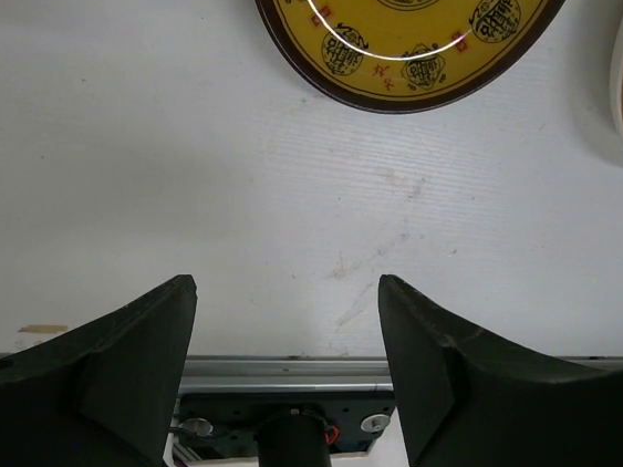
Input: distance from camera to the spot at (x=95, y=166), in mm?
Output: Looks like 235 millimetres.
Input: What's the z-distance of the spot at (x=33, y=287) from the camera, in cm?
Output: Roughly 27 centimetres.
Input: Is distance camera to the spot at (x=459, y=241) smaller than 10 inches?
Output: No
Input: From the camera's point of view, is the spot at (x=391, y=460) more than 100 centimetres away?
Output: No
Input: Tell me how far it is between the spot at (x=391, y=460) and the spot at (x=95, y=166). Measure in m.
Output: Around 0.44 metres.
